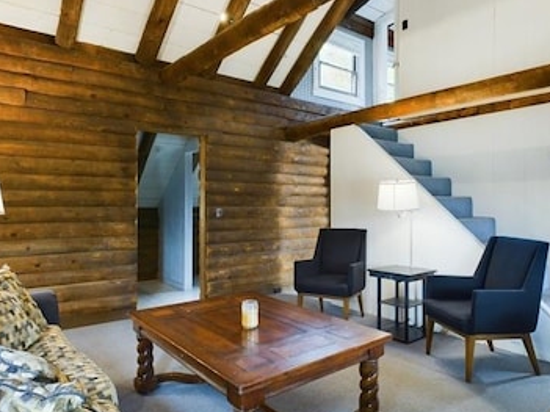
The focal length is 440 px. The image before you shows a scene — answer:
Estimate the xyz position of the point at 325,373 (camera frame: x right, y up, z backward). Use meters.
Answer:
(0.24, -0.81, -2.01)

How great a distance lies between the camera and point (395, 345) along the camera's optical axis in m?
3.67

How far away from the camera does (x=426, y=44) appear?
5778 millimetres

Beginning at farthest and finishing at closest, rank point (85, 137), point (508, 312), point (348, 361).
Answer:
point (85, 137) > point (508, 312) > point (348, 361)

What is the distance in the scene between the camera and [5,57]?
435 cm

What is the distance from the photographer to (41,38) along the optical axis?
4.54 m

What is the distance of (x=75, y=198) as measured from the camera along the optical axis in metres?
4.67

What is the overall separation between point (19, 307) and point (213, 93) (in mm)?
4046

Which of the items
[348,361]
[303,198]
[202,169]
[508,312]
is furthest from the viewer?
[303,198]

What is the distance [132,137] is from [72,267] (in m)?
1.57

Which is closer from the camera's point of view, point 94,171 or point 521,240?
point 521,240

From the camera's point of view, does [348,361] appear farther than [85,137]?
No

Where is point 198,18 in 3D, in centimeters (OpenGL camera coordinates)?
(-85, 206, -509)

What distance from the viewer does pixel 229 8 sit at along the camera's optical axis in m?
5.15

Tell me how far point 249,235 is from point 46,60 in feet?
10.2

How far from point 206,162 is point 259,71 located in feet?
4.95

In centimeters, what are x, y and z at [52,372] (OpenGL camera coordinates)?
(-62, -46, -119)

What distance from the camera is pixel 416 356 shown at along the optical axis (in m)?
3.40

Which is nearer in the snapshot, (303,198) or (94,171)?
(94,171)

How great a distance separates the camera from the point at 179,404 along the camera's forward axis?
260 centimetres

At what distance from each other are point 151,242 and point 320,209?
2.89 metres

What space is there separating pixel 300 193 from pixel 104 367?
421cm

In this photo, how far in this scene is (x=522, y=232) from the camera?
14.9ft
